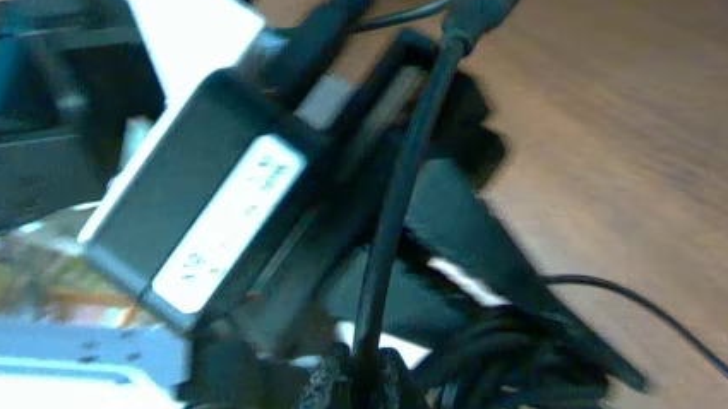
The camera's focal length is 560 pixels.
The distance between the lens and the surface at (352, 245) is 14.4 cm.
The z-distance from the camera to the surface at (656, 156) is 39.4 cm.
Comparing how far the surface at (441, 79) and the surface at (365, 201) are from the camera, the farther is the surface at (365, 201).
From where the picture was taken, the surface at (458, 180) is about 13.9 cm away.
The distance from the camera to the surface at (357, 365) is 8.6 cm.
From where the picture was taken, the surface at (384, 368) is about 8.3 cm away.
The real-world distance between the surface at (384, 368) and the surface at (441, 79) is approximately 6.6 cm.
